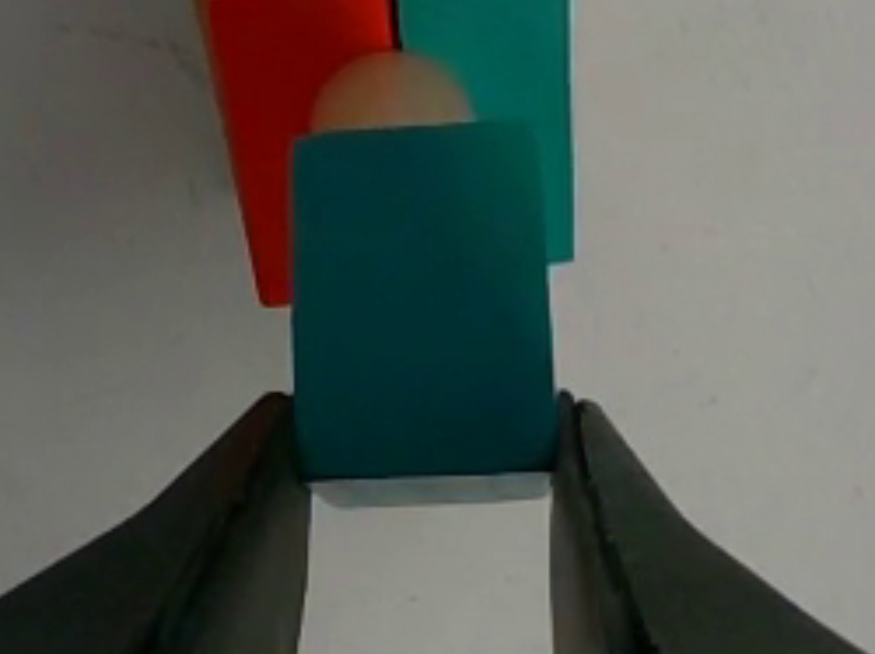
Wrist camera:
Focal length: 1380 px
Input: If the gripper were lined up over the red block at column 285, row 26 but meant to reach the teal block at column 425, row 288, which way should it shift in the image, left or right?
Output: Right.
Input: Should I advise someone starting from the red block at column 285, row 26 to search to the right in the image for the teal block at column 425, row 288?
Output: Yes.
